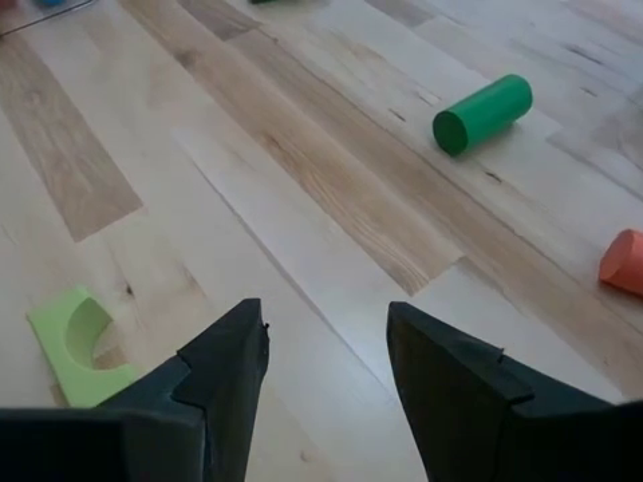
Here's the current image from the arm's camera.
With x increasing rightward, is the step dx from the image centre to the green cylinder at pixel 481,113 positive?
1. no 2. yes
2
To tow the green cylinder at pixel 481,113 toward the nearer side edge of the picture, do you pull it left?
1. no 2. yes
1
